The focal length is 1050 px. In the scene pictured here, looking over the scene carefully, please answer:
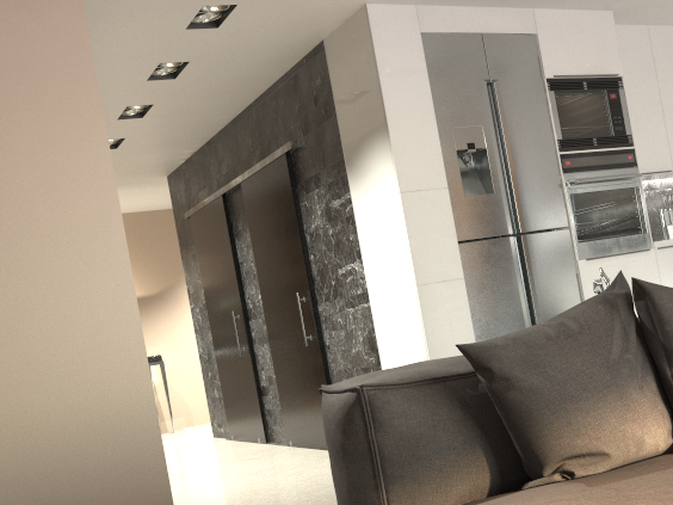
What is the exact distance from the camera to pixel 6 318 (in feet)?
13.7

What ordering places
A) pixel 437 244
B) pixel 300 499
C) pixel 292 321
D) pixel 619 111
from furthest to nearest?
pixel 292 321 → pixel 619 111 → pixel 437 244 → pixel 300 499

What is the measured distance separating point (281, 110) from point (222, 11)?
151 centimetres

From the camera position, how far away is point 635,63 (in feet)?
23.5

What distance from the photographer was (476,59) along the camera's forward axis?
6093mm

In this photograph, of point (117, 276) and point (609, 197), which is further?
point (609, 197)

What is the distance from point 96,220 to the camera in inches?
171

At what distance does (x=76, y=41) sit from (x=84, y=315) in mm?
1127

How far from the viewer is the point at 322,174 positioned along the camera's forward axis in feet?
21.6

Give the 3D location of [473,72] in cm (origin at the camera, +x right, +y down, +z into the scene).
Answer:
(79, -103, 607)

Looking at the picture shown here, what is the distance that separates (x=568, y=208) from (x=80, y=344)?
3243 mm

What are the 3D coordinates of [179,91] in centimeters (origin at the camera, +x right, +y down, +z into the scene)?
(-101, -104, 696)

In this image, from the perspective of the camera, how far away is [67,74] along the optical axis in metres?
4.39

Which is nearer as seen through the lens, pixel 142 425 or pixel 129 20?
pixel 142 425

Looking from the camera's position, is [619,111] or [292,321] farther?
[292,321]

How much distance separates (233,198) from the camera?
8318mm

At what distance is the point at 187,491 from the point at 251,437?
7.80ft

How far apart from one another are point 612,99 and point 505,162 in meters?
1.03

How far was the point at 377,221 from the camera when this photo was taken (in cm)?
597

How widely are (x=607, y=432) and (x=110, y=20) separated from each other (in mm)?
3967

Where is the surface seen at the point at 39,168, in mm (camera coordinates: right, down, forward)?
(-1181, -330, 4297)

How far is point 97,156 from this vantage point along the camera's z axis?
173 inches

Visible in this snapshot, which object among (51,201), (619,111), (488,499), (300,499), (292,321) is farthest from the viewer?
(292,321)
